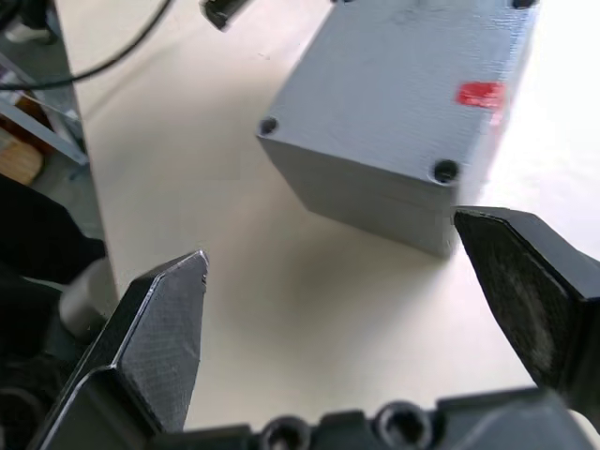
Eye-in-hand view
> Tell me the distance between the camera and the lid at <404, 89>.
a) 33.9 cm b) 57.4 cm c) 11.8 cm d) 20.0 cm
c
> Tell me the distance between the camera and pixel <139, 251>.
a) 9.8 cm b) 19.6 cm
b
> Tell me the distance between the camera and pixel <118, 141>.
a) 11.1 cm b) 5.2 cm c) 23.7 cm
c
